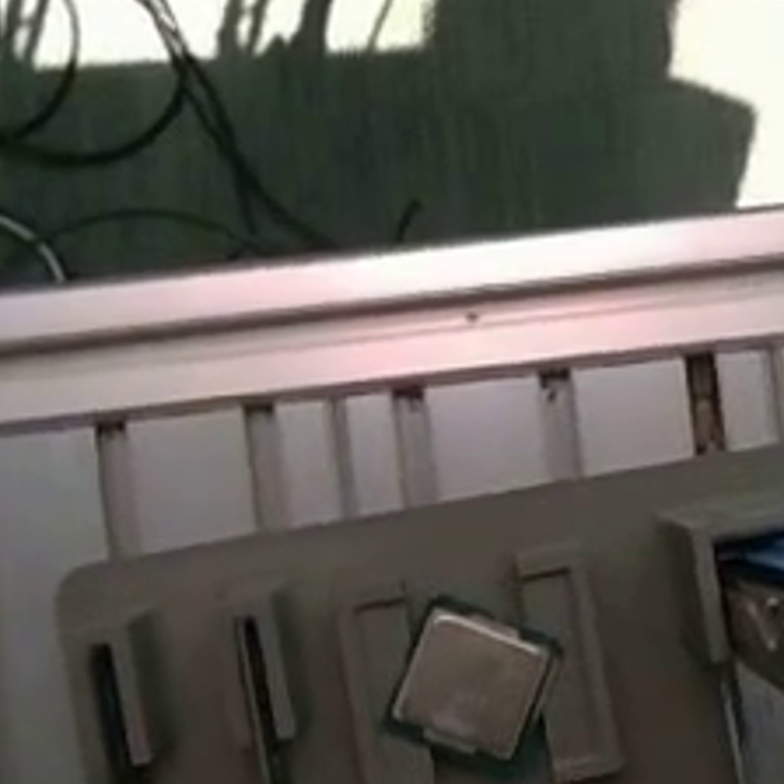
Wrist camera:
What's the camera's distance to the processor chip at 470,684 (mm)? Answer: The camera sees the processor chip at 470,684 at a depth of 353 millimeters.
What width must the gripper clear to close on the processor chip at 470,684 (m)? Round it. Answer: From the image, the width of the processor chip at 470,684 is estimated at 0.03 meters.
